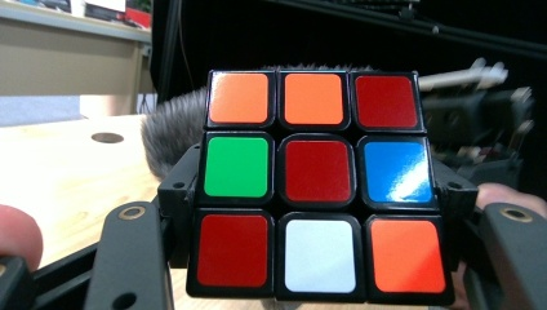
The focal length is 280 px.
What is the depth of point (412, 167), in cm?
7.6
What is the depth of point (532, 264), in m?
0.051
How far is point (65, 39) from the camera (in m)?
1.343
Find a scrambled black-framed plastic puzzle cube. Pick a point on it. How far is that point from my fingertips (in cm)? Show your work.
Where the fingertips would meet: pixel (298, 159), depth: about 11.2 cm
Scrambled black-framed plastic puzzle cube: pixel (318, 227), depth: about 7.3 cm
Ahead = object depth - fingertip depth = 7.3 - 11.2 = -3.9 cm
Right of the fingertips: about 0.2 cm
Down from the fingertips: about 1.7 cm
Straight-line distance = sqrt(ahead^2 + right^2 + down^2) = sqrt((-3.9)^2 + 0.2^2 + 1.7^2) = 4.3 cm
